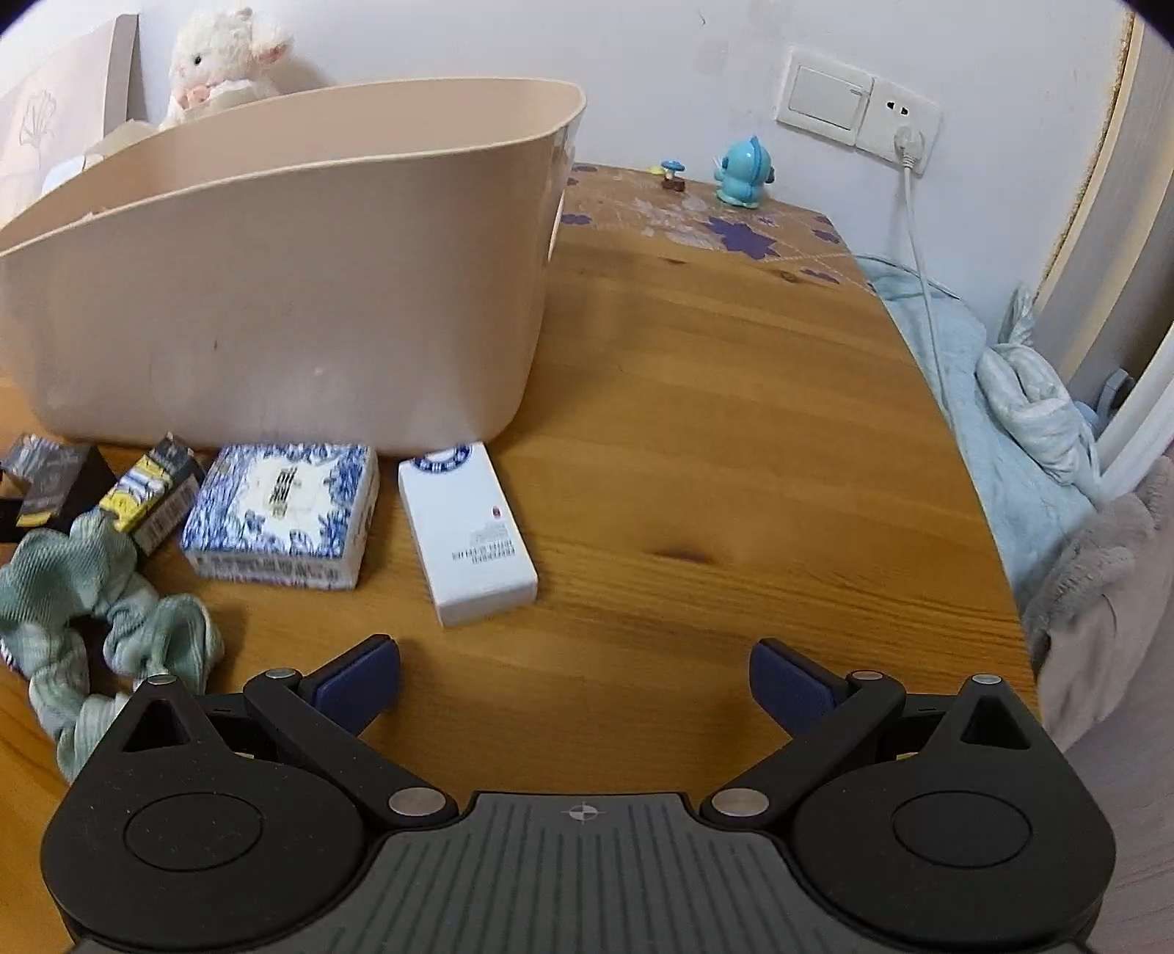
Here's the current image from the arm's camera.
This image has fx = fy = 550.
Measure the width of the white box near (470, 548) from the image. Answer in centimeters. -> 3.2
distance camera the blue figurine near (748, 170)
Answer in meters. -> 0.405
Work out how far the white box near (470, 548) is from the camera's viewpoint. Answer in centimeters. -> 16.2
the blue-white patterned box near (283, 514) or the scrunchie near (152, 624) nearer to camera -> scrunchie
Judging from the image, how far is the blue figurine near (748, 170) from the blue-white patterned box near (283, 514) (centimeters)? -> 46.7
